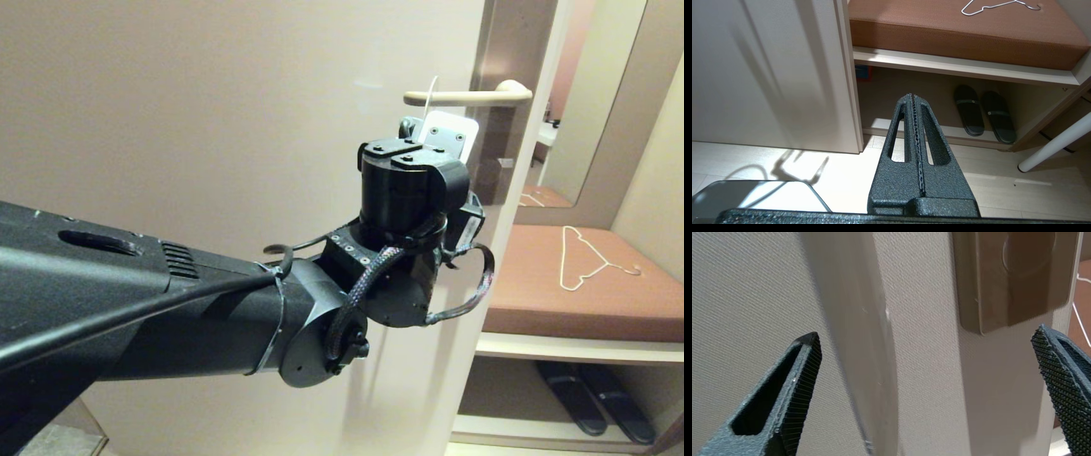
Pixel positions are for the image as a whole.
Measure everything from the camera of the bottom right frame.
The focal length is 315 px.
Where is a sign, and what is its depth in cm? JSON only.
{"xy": [874, 377], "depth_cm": 22.0}
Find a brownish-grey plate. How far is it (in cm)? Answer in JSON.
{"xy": [1014, 252], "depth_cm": 17.4}
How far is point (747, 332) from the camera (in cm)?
17.9
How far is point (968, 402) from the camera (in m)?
0.270
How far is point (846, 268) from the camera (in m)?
0.170
